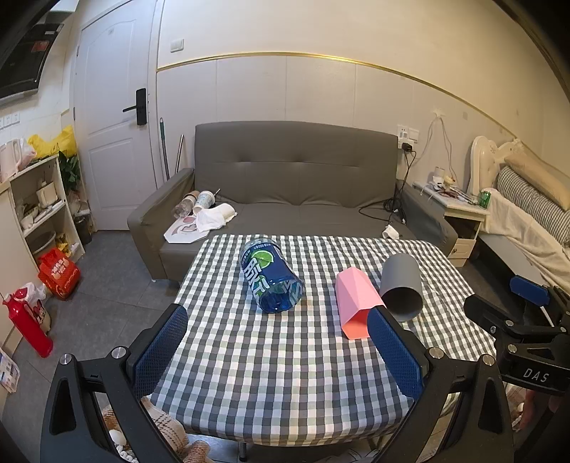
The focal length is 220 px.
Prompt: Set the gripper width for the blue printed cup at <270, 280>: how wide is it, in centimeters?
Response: 6.5

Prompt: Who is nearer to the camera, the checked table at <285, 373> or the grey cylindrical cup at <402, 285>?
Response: checked table

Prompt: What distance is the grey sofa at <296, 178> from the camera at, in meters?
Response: 1.137

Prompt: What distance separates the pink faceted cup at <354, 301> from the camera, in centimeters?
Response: 25.7

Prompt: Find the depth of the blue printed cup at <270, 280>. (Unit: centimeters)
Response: 28.1

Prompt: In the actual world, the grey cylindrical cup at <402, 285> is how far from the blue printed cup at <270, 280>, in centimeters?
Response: 18.3

